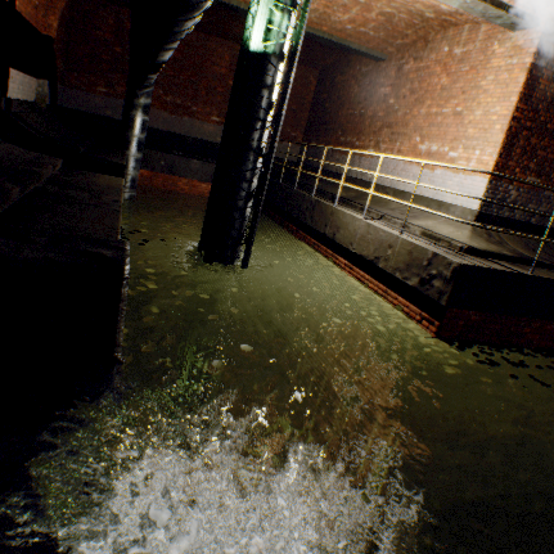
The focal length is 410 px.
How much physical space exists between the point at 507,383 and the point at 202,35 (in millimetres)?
14503

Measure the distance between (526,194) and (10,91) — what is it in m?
10.8

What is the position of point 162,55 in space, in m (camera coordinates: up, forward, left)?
(2.79, 4.88, 1.45)

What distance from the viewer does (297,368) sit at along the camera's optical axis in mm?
10367

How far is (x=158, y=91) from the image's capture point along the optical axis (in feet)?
48.0

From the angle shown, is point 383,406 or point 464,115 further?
point 464,115

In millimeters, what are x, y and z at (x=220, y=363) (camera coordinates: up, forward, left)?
(-830, 4112, 568)

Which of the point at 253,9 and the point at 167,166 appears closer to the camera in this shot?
the point at 253,9

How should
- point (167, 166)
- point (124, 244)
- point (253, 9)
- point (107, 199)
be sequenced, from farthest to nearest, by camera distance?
point (167, 166) → point (253, 9) → point (107, 199) → point (124, 244)

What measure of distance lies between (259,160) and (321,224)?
3.48m

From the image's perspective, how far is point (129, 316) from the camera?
1217cm

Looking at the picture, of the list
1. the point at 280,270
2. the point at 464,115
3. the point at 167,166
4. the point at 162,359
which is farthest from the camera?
the point at 167,166

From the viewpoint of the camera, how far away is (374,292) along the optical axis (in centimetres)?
786

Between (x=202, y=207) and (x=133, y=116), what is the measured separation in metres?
5.00

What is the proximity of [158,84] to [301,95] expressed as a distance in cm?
576

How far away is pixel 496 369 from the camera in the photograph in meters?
7.13

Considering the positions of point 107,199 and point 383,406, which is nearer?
point 107,199

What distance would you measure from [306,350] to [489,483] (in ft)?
13.9

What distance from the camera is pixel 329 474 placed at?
314 inches

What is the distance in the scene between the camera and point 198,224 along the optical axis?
48.3 feet

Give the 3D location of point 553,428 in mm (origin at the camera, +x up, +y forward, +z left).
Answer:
(-2769, 8241, -5109)

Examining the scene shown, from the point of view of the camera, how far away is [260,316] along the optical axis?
514 inches

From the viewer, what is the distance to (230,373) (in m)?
11.0
